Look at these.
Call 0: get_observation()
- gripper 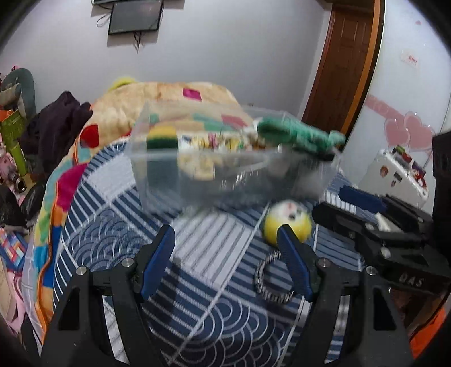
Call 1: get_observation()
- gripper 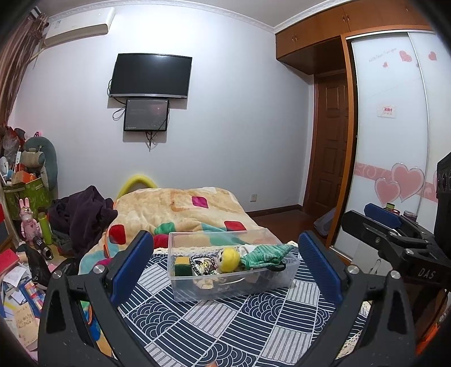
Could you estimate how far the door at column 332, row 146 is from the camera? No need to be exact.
1905 millimeters
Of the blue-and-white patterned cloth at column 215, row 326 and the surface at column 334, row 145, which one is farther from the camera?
the surface at column 334, row 145
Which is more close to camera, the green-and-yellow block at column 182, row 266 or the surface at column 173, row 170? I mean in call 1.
the green-and-yellow block at column 182, row 266
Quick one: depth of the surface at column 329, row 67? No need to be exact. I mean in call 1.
1611 millimeters
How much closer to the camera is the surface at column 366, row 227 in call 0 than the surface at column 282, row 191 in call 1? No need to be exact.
2216 millimeters
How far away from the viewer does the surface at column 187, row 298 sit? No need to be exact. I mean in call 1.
268 millimeters
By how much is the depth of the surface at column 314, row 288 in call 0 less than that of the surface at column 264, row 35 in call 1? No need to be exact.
1547 millimeters
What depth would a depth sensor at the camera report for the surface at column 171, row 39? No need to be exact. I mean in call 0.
1005 millimeters
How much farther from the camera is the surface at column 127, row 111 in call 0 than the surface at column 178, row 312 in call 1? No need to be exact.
292 millimeters
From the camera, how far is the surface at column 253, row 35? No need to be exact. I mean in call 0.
1223 millimeters
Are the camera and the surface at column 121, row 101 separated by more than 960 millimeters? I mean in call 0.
no
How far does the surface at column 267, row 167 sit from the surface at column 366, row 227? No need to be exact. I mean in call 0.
110 millimeters
